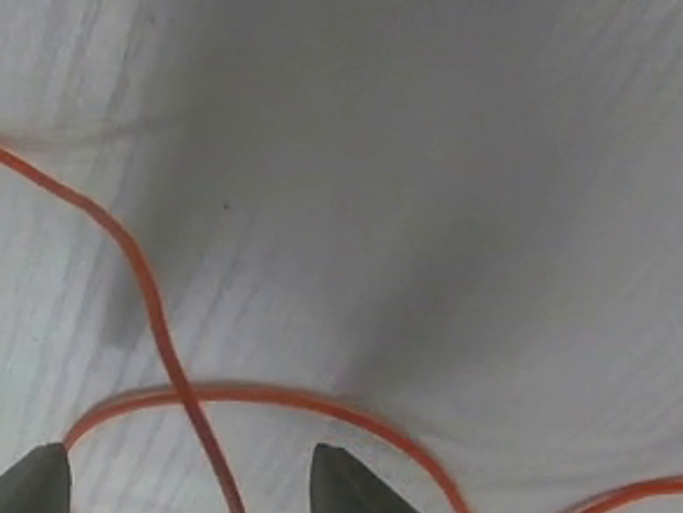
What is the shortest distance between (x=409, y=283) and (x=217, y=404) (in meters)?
0.044

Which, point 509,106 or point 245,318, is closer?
point 509,106

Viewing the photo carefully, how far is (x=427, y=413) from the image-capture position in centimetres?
16.7

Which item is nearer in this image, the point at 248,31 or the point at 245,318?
the point at 248,31

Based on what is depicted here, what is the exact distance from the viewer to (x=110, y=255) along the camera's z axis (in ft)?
0.500

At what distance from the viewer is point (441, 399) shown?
16.6 centimetres

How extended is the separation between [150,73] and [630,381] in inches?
3.70

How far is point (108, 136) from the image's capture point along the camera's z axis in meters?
0.141

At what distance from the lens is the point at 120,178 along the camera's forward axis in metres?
0.145

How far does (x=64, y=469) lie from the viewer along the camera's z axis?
0.485 feet

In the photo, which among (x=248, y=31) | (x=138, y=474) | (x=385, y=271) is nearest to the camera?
(x=248, y=31)

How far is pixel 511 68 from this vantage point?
0.440ft

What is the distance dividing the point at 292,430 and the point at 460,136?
6.4 centimetres

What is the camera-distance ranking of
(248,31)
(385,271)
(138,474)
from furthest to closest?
1. (138,474)
2. (385,271)
3. (248,31)

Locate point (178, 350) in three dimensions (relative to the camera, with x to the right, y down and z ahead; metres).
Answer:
(-0.029, 0.017, 0.162)

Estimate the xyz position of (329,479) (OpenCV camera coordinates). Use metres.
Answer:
(-0.001, 0.033, 0.133)

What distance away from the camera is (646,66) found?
0.134 metres

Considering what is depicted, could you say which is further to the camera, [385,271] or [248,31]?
[385,271]

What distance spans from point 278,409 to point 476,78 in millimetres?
69

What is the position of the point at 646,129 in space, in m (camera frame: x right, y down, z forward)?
(0.042, -0.017, 0.138)

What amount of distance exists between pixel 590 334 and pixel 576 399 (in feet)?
0.046

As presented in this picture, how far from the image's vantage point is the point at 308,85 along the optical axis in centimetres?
13.6

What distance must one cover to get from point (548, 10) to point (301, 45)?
3.3 cm
